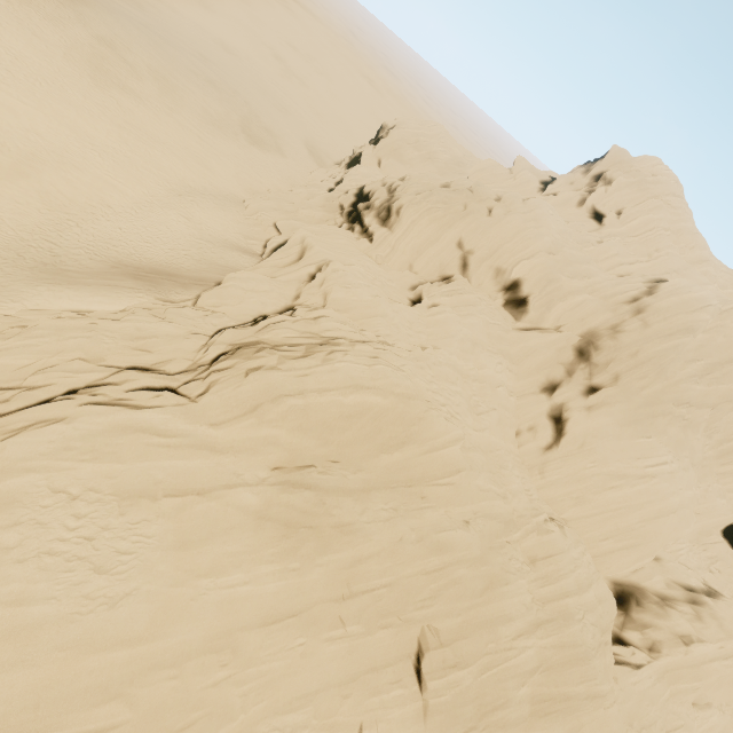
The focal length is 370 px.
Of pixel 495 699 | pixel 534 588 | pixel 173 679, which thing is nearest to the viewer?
pixel 173 679

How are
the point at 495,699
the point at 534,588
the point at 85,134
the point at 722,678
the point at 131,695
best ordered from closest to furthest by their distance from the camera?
the point at 131,695 < the point at 495,699 < the point at 534,588 < the point at 722,678 < the point at 85,134

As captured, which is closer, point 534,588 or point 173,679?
point 173,679

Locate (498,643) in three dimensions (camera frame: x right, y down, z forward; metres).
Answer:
(5.67, 11.85, 15.70)

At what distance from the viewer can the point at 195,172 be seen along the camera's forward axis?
36.5 metres

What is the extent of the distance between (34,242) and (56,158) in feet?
26.1

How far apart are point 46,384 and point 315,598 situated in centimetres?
1271

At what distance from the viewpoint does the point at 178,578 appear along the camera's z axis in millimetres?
11195

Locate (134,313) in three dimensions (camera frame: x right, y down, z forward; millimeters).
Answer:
(-10995, -2525, 17375)

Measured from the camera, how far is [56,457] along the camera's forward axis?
418 inches

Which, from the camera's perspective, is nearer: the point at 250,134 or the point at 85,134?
the point at 85,134

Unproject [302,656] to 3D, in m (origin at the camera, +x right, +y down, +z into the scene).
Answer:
(-2.54, 11.60, 14.64)

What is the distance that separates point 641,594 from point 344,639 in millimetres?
20445

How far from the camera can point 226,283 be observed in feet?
70.5

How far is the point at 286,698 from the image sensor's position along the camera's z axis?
47.1ft

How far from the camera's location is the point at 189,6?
75.0 m

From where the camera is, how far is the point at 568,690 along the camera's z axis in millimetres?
15750

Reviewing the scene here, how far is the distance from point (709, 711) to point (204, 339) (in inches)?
1346

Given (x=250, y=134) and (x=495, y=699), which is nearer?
(x=495, y=699)

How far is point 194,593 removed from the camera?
1150cm

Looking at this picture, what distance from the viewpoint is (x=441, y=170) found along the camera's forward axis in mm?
48062

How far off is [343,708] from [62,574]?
41.0 ft

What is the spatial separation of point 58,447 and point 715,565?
42.2 metres
